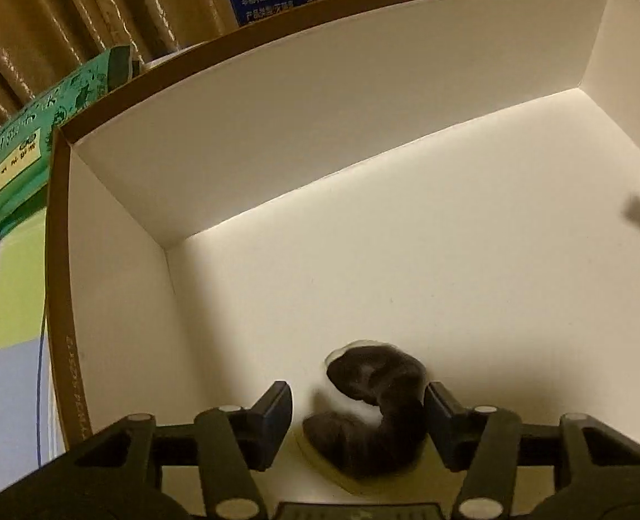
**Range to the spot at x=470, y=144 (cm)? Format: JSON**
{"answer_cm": 25.4}

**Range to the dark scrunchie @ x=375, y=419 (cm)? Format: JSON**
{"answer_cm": 16.1}

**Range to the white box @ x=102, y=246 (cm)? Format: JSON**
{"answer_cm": 16.5}

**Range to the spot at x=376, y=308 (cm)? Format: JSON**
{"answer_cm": 21.4}

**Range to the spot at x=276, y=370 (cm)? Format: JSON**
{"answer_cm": 20.8}

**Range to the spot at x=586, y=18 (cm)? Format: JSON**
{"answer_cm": 20.5}

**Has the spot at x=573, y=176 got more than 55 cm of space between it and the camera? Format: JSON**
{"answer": false}

